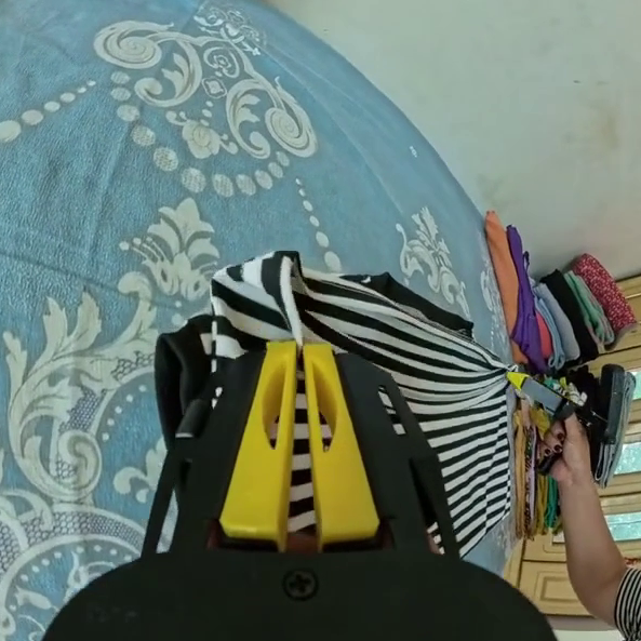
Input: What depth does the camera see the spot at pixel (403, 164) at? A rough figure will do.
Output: It's roughly 87 cm from the lens.
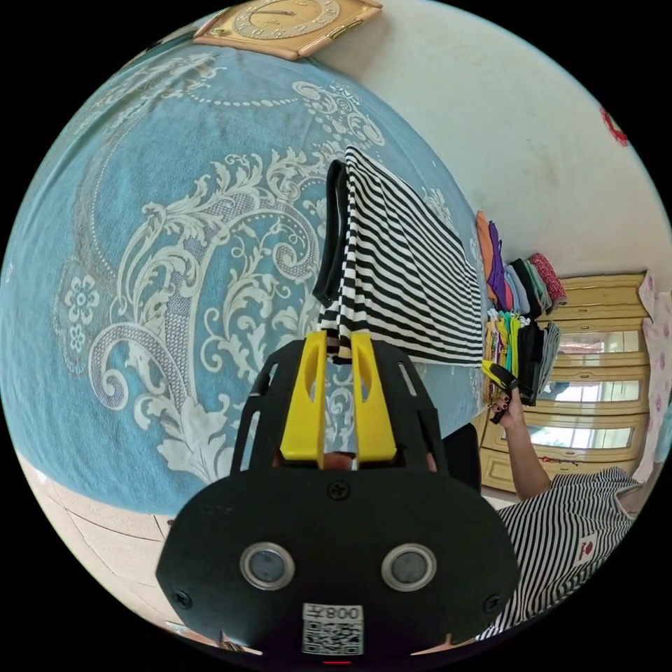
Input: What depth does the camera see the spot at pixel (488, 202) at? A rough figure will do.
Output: It's roughly 123 cm from the lens.
